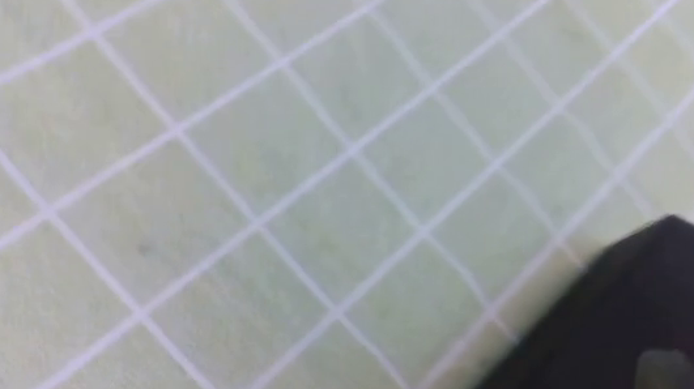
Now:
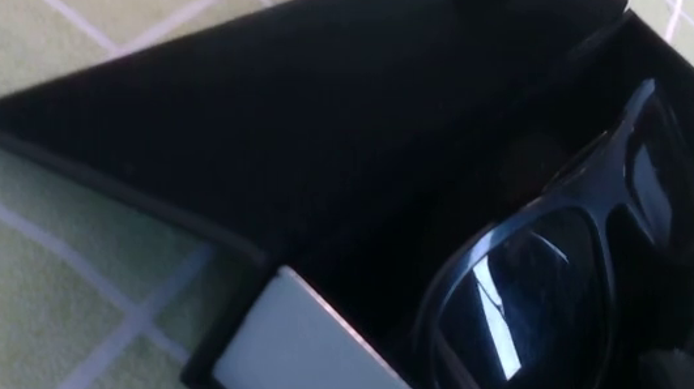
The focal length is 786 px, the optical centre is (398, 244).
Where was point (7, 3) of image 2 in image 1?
[276, 282]
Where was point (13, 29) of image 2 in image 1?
[278, 302]
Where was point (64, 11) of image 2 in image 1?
[308, 283]
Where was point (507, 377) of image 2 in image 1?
out of view
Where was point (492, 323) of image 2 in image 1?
out of view
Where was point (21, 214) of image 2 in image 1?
out of view
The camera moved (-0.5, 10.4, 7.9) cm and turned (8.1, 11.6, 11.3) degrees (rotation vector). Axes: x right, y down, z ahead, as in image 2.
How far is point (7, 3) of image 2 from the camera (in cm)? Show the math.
Same point in image 1: (276, 282)
Lens distortion: small
With the camera's turn undone = (276, 282) rotated by (-8.1, -11.6, -11.3) degrees = (124, 441)
Parallax in y = 441 - 3 = 438 px
Pixels from centre = 441 - 244 = 197 px
Depth = (focal length * move down - pixels from centre * move ahead) / parallax = (786 * 10.4 - 197 * 7.9) / 438 = (8174.4 - 1556.3) / 438 = 6618.1 / 438 = 15.1 cm
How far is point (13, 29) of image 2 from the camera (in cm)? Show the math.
Same point in image 1: (278, 302)
Lens distortion: small
With the camera's turn undone = (278, 302) rotated by (-8.1, -11.6, -11.3) degrees = (130, 462)
Parallax in y = 462 - 29 = 433 px
Pixels from centre = 462 - 244 = 218 px
Depth = (focal length * move down - pixels from centre * move ahead) / parallax = (786 * 10.4 - 218 * 7.9) / 433 = (8174.4 - 1722.2) / 433 = 6452.2 / 433 = 14.9 cm
